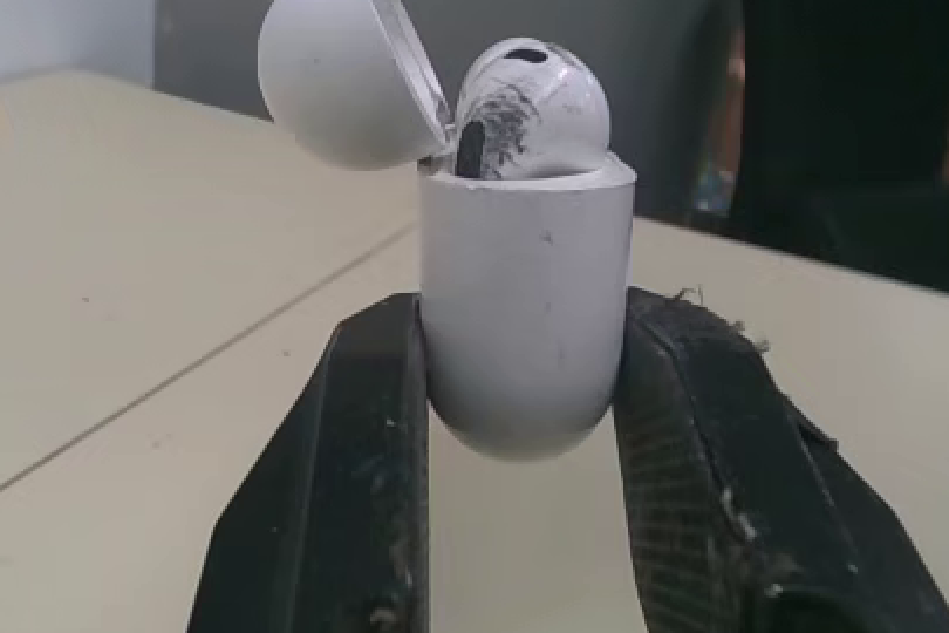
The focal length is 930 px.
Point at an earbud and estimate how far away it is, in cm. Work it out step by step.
Position in the image: (530, 106)
Edges: (458, 109), (608, 109)
Size in pixels = 608 - 458 = 150 px
True size: about 1.4 cm
Distance = focal length * true size / size in pixels = 930 * 1.4 / 150 = 8.7 cm
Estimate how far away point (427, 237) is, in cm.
8.7
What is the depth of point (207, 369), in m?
0.369
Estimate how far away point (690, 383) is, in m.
0.074
